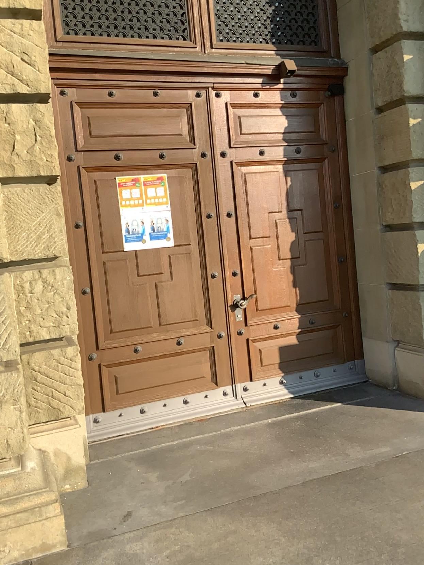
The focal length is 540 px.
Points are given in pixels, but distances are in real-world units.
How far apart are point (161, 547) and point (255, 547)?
469 millimetres

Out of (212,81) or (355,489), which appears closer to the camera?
(355,489)

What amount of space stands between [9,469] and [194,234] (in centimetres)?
240

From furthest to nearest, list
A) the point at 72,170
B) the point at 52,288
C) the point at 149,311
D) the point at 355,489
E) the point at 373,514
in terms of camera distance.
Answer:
the point at 149,311
the point at 72,170
the point at 52,288
the point at 355,489
the point at 373,514

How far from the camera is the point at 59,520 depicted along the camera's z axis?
285cm

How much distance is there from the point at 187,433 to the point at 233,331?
1.00 metres

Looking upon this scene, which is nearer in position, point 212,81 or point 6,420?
point 6,420

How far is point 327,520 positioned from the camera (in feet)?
9.40

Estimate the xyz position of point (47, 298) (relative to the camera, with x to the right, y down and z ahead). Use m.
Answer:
(-1.03, 0.10, 3.39)

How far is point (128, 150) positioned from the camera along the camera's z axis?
14.2 feet

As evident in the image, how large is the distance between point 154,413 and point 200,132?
93.0 inches

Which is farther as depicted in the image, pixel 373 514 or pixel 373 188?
pixel 373 188

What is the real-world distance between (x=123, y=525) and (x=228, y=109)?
3260 millimetres

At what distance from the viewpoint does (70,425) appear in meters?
3.48

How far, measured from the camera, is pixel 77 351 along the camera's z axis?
355 centimetres

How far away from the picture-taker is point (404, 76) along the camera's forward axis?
4371 millimetres

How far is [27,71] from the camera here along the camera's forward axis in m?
3.23

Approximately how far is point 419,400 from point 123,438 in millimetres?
2437

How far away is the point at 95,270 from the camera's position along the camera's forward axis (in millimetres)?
4324

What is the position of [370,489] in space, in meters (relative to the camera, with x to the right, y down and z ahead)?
(0.91, 1.18, 3.14)

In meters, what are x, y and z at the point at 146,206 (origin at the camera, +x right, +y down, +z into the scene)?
(-0.54, -0.62, 4.42)

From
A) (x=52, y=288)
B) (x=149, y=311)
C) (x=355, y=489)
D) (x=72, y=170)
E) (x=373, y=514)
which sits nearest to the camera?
(x=373, y=514)

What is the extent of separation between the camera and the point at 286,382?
16.2 ft
